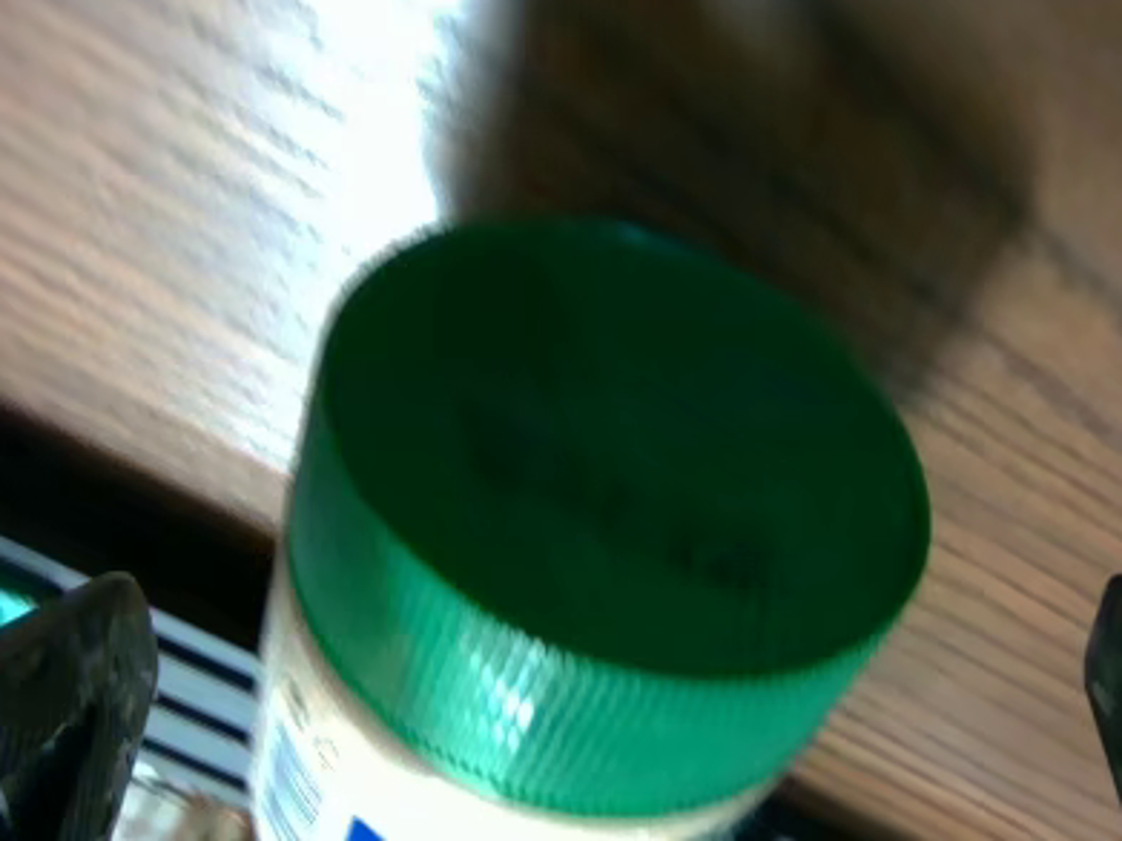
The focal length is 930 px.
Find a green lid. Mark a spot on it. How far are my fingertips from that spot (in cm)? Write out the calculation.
Where the fingertips would meet: at (606, 661), depth: about 9.5 cm
Green lid: at (606, 529), depth: about 8.3 cm
Ahead = object depth - fingertip depth = 8.3 - 9.5 = -1.2 cm
Right of the fingertips: about 0.0 cm
Down from the fingertips: about -1.6 cm
Total distance = sqrt(ahead^2 + right^2 + down^2) = sqrt((-1.2)^2 + 0.0^2 + (-1.6)^2) = 2.0 cm
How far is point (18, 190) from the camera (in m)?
0.138
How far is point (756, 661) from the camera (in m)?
0.079
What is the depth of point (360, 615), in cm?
8.2
